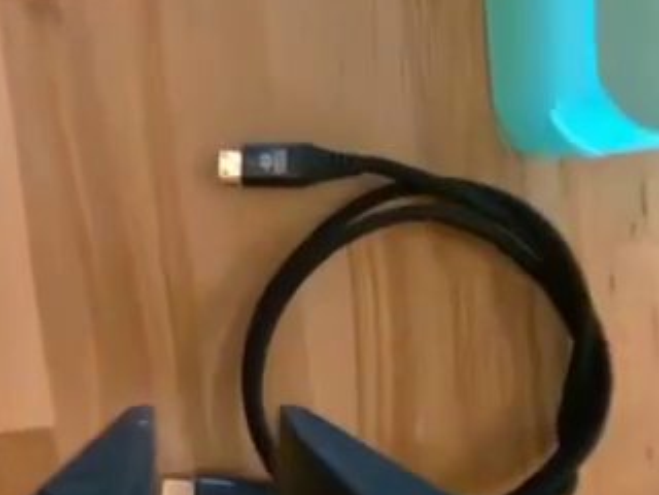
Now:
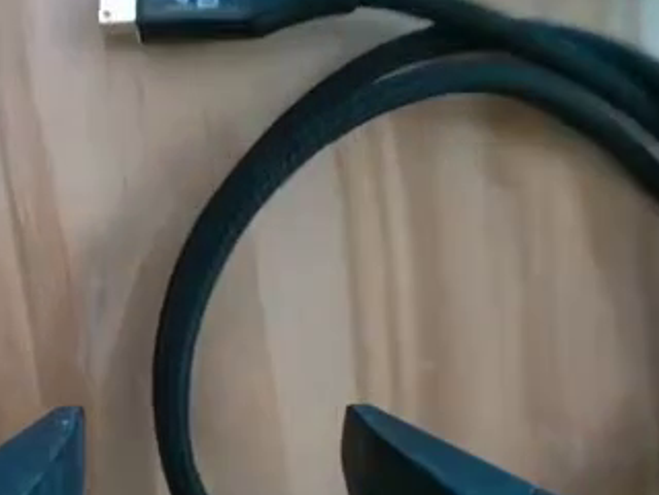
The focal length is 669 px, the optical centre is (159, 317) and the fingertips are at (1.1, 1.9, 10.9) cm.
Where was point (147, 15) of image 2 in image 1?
[246, 175]
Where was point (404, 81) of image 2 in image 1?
[384, 212]
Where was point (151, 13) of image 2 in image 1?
[248, 174]
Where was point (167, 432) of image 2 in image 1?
[250, 399]
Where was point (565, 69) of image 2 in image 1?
[475, 206]
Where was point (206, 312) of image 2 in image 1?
[272, 339]
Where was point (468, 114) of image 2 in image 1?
[422, 229]
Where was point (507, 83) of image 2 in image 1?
[441, 214]
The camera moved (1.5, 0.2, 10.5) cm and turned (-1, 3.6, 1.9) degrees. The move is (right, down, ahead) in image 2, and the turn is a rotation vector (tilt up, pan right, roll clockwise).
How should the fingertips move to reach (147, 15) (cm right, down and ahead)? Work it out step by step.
Same point in image 1: (246, 175)
Lens distortion: small
With the camera's turn undone = (246, 175) rotated by (1, -3.6, -1.9) degrees = (199, 162)
Disparity in y = 162 - 15 = 147 px
Pixels from centre = 162 - 317 = -155 px
Depth = (focal length × move down - pixels from centre × move ahead) / disparity = (669 × 0.2 - (-155) × 10.5) / 147 = (133.8 - (-1627.5)) / 147 = 1761.3 / 147 = 12.0 cm
Right of the camera = (x - centre x) × depth / focal length = (147 - 159) × 12.0 / 669 = -0.2 cm
Down from the camera = (y - centre y) × depth / focal length = (15 - 317) × 12.0 / 669 = -5.4 cm
From the fingertips = (right, down, depth) - fingertips = (-0.2, -5.4, 12.0) - (1.1, 1.9, 10.9) = (-1.3, -7.3, 1.1) cm
If I closed now, would that point be between the fingertips? no
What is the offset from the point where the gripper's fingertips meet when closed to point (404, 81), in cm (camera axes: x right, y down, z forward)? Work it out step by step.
Same point in image 1: (384, 212)
Lens distortion: small
With the camera's turn undone = (384, 212) rotated by (1, -3.6, -1.9) degrees = (335, 195)
Disparity in y = 195 - 81 = 114 px
Pixels from centre = 195 - 317 = -122 px
Depth = (focal length × move down - pixels from centre × move ahead) / disparity = (669 × 0.2 - (-122) × 10.5) / 114 = (133.8 - (-1281)) / 114 = 1414.8 / 114 = 12.4 cm
Right of the camera = (x - centre x) × depth / focal length = (404 - 159) × 12.4 / 669 = 4.5 cm
Down from the camera = (y - centre y) × depth / focal length = (81 - 317) × 12.4 / 669 = -4.4 cm
From the fingertips = (right, down, depth) - fingertips = (4.5, -4.4, 12.4) - (1.1, 1.9, 10.9) = (3.4, -6.3, 1.5) cm
If I closed now, would that point be between the fingertips? no
